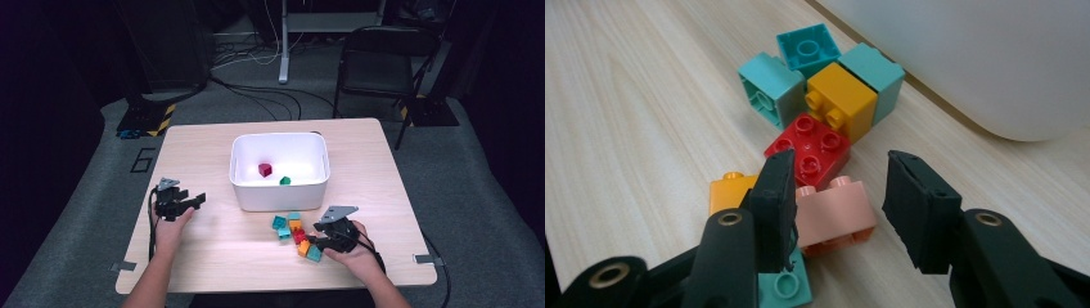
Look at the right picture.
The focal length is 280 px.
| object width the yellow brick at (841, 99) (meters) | 0.03 |
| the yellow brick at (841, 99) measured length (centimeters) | 4 |
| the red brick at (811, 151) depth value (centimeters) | 14 |
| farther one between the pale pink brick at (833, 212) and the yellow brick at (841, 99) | yellow brick |
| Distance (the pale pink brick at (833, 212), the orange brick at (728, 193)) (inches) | 2 |
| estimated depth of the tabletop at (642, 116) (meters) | 0.18 |
